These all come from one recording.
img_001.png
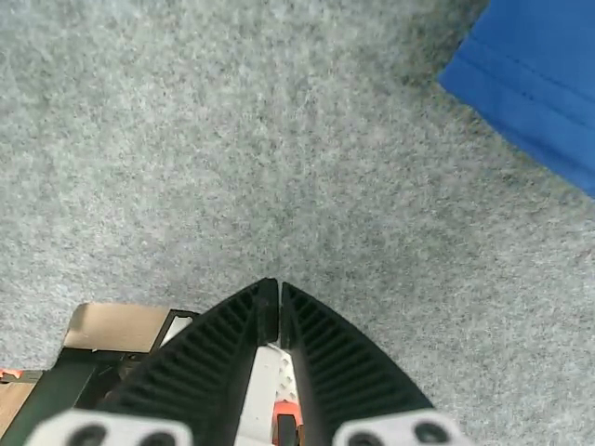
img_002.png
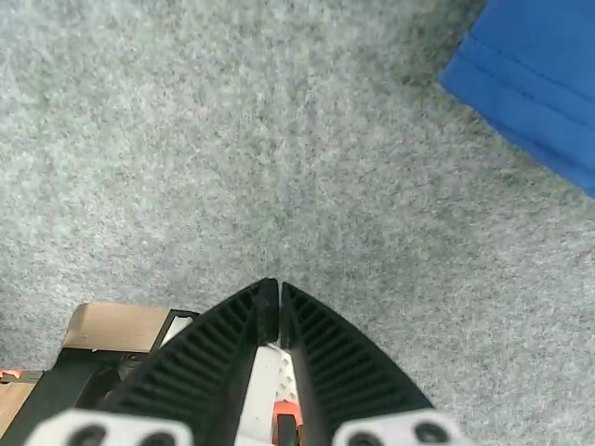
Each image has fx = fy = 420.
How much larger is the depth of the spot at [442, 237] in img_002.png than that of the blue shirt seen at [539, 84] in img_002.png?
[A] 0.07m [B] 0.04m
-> A
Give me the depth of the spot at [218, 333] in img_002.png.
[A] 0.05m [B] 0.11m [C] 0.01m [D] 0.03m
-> B
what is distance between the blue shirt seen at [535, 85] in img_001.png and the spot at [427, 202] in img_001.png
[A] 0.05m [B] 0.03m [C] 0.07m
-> C
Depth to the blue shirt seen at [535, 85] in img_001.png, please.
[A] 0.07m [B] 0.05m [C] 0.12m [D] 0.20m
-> C
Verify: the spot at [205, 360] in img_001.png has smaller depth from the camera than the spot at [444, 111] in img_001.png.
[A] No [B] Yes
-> B
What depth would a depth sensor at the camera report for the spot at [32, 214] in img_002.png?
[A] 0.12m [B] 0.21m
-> B
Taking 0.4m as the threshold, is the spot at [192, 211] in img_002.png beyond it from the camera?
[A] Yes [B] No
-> B
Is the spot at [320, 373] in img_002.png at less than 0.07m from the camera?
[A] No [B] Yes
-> A
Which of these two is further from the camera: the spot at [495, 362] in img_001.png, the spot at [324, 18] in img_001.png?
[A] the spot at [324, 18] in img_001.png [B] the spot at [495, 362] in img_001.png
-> B
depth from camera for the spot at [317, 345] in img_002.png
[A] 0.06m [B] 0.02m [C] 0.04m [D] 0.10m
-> D
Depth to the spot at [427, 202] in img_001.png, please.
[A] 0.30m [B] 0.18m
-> B
